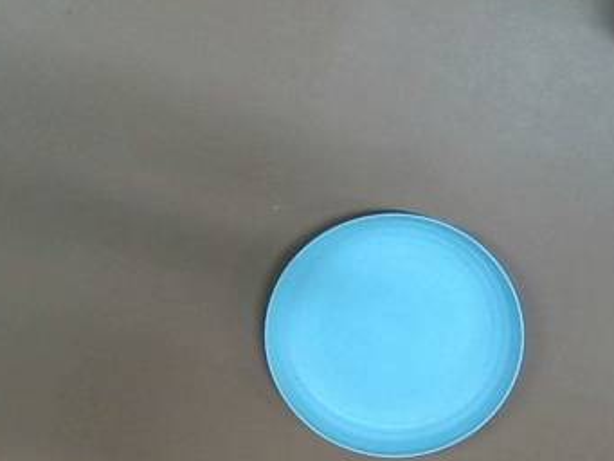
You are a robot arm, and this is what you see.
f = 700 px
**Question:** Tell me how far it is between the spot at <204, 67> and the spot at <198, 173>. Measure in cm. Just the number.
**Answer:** 7.7

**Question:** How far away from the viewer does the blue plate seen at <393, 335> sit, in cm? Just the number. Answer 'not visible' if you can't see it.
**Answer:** 54.5

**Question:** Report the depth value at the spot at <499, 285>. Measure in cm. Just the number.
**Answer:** 52.1

